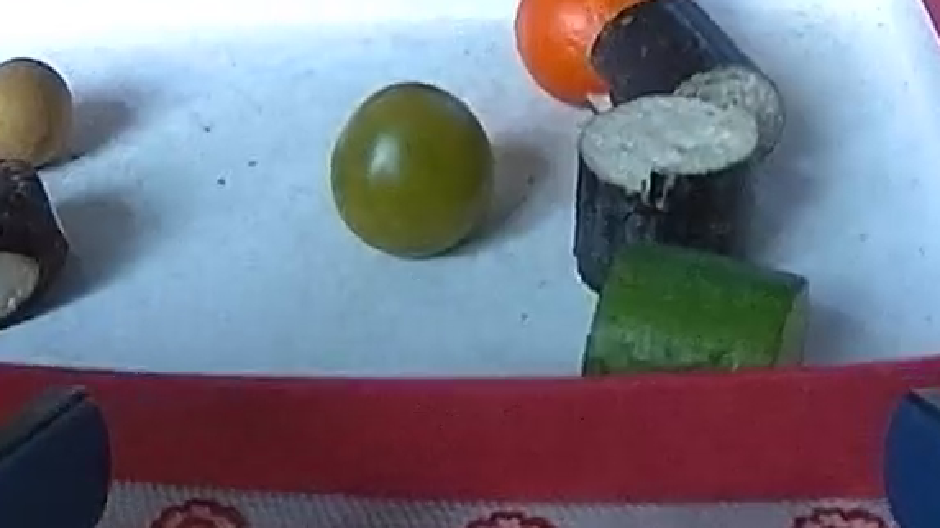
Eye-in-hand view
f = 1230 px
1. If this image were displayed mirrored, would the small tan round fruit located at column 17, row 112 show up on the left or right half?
right
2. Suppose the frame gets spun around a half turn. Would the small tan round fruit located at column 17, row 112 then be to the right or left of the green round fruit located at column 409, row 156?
right
